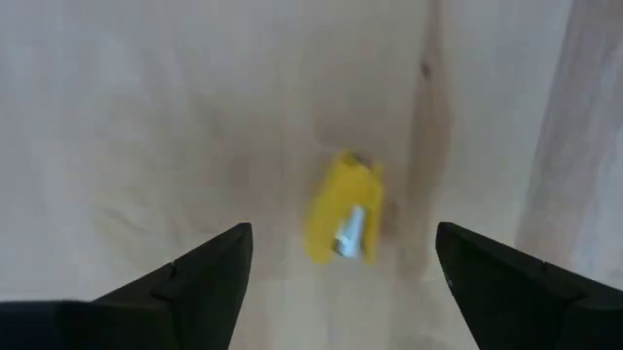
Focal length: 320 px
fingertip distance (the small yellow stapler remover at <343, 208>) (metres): 0.009
